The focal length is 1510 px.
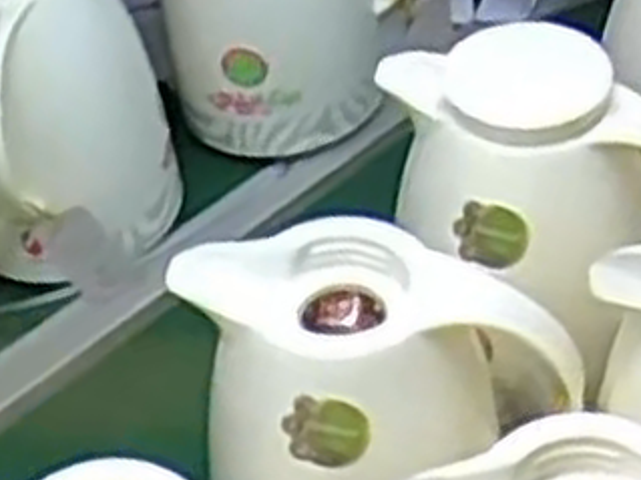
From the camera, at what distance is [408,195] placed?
2.731 ft

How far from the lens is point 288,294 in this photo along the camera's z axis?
712mm

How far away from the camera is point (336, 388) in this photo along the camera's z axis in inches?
26.59

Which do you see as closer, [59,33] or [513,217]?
[513,217]

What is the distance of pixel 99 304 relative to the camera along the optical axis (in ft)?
3.159

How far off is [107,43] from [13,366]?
21.2 centimetres

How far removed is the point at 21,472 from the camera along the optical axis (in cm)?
97.5

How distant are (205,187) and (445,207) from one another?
0.301 m

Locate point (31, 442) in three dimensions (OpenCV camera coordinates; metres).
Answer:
(-0.186, 0.130, 0.970)

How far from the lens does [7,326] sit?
98.9cm

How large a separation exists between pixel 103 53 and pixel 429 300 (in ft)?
1.168

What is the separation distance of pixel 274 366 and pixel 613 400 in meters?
0.178

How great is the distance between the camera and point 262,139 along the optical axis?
108.4 cm

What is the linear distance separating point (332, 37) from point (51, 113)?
220 millimetres

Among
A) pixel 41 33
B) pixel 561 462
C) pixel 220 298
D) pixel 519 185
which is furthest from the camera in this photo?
pixel 41 33

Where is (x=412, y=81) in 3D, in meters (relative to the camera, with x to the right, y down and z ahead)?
(0.048, -0.083, 0.794)

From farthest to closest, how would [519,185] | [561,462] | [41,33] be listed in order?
[41,33] > [519,185] > [561,462]

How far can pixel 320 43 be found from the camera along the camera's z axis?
3.409ft

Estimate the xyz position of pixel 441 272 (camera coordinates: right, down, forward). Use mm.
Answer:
(55, 15, 696)

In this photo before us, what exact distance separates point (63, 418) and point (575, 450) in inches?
17.40

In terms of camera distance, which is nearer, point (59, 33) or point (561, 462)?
point (561, 462)

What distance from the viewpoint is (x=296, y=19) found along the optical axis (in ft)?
3.352

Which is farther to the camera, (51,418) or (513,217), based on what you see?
(51,418)
